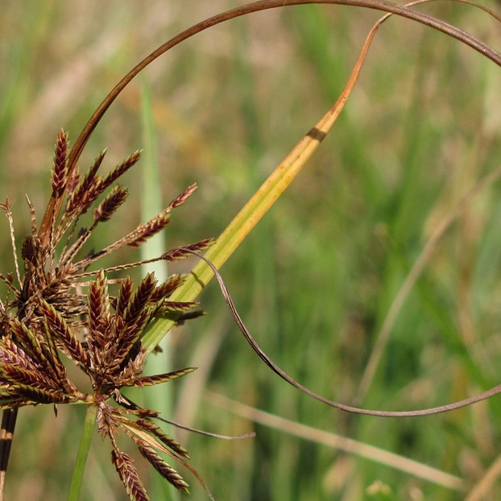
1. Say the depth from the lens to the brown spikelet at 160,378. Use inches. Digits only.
7.5
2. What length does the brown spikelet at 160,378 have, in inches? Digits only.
0.4
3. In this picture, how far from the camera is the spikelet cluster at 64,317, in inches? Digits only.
7.8
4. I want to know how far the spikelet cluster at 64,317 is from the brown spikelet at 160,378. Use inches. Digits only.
0.8
